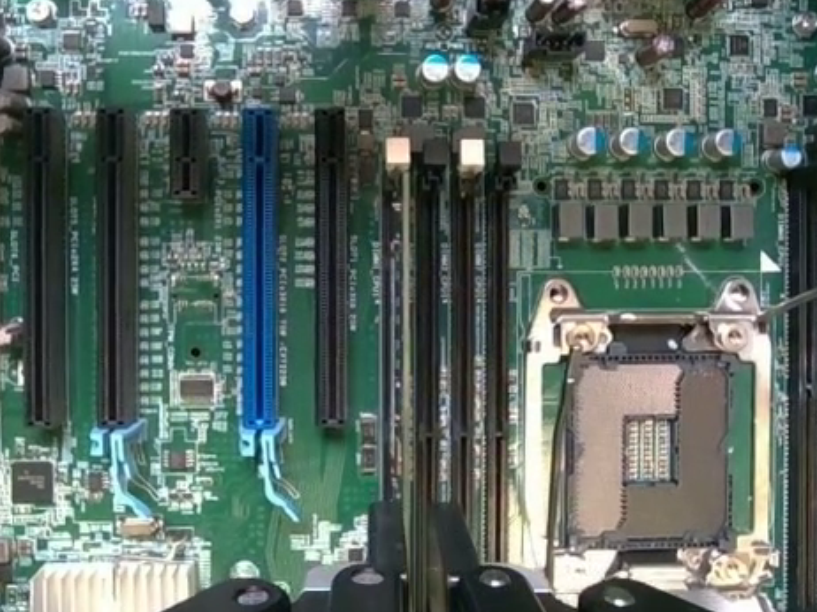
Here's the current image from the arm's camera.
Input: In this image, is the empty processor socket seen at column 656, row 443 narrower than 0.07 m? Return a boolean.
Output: True
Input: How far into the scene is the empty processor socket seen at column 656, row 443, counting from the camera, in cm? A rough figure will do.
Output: 21 cm
